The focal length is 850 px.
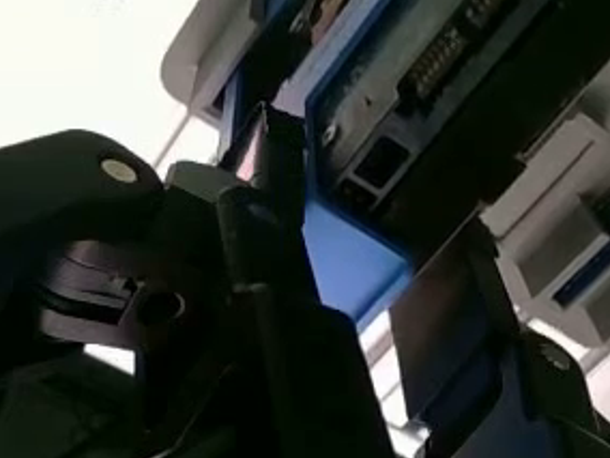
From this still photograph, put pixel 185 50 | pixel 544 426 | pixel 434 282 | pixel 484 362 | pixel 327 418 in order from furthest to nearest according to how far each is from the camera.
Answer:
1. pixel 185 50
2. pixel 434 282
3. pixel 484 362
4. pixel 544 426
5. pixel 327 418

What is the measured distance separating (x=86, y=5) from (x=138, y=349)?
19.2 centimetres

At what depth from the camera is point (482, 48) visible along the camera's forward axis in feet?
0.407

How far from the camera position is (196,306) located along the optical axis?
111mm

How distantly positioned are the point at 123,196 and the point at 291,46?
123mm

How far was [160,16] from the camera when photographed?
277 mm

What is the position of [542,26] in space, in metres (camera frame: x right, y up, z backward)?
(0.033, 0.028, -0.120)

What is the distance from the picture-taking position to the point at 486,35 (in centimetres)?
12.4

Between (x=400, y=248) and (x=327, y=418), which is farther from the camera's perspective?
(x=400, y=248)

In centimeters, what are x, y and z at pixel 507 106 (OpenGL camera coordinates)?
(3.0, 1.8, -12.6)

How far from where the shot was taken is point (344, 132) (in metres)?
0.138

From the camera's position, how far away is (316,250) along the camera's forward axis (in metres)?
0.133

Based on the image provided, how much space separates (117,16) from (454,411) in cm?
19.6

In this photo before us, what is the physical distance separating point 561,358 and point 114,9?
20.1cm

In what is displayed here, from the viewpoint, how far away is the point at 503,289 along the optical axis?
138 millimetres

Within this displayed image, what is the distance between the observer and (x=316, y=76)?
0.533 feet

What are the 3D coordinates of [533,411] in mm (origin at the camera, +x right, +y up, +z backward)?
(29, -24, -109)

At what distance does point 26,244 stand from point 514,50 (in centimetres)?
7.2

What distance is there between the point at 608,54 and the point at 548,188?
177mm

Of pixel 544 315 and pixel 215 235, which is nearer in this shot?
pixel 215 235

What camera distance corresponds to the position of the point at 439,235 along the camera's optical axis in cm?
13.6

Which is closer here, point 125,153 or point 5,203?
point 5,203

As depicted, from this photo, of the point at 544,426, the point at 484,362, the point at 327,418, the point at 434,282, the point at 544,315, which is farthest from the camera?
the point at 544,315
